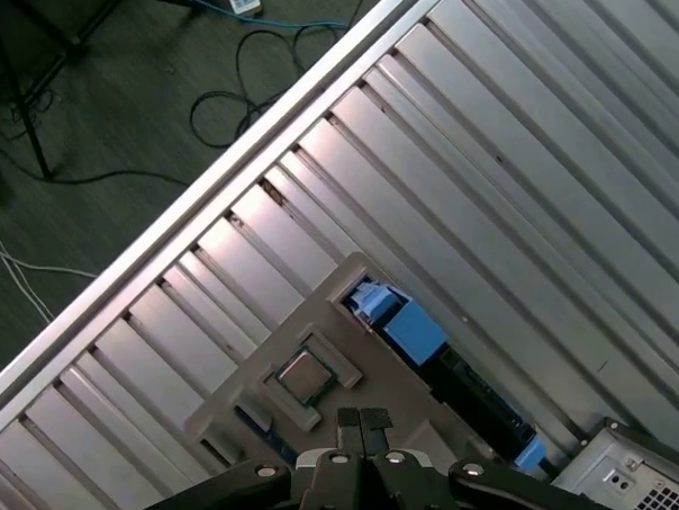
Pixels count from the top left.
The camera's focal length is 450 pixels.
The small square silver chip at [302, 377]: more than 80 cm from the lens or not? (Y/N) N
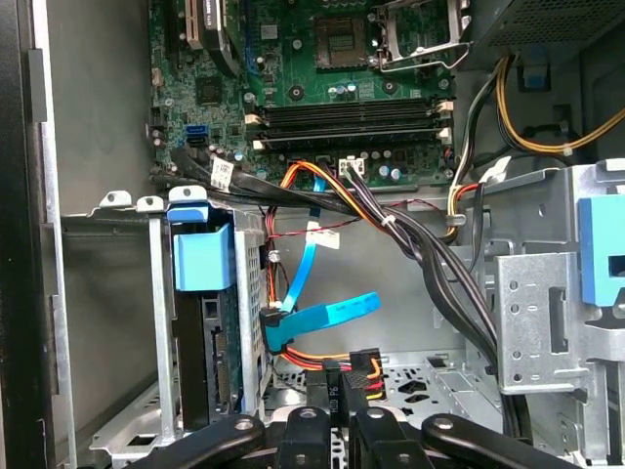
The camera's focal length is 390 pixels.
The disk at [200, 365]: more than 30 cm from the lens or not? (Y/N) N
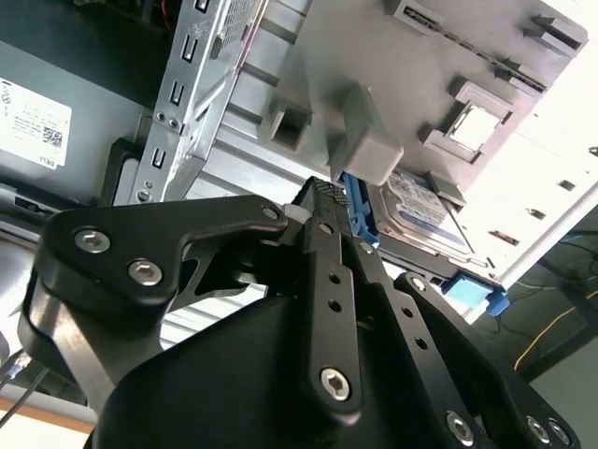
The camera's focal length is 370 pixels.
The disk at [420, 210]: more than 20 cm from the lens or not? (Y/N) Y
